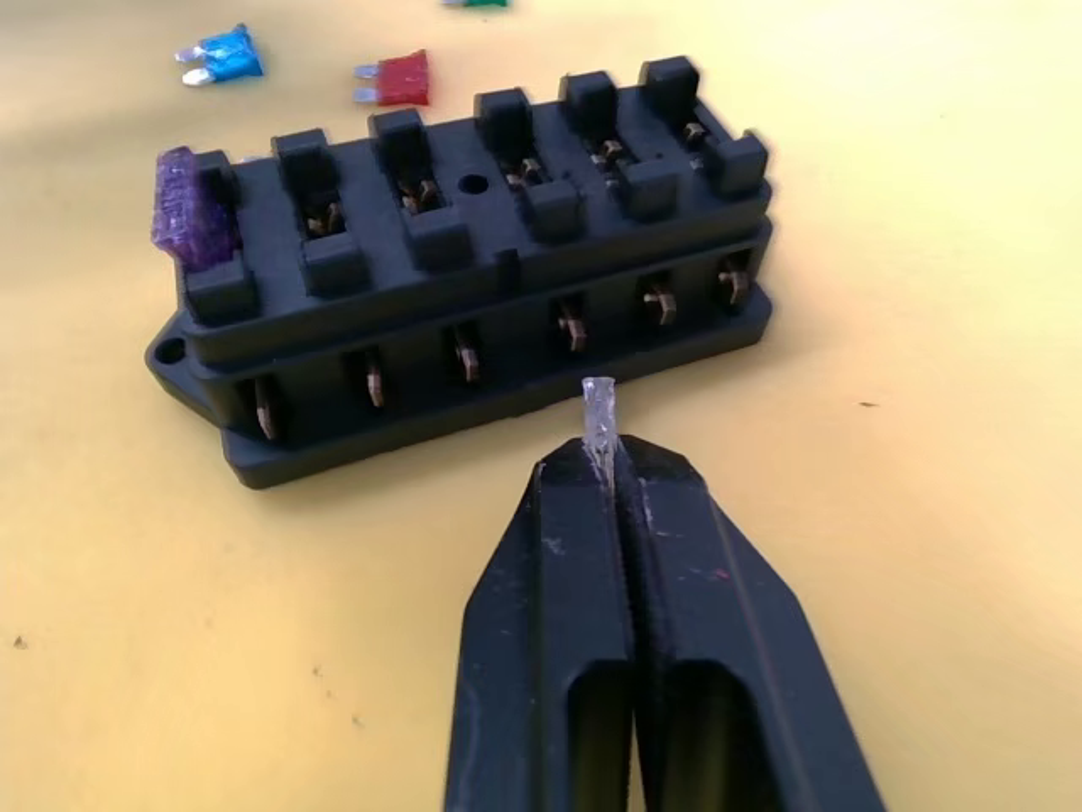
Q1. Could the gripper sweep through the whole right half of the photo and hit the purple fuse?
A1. No.

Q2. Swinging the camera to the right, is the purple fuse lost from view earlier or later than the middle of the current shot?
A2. Earlier.

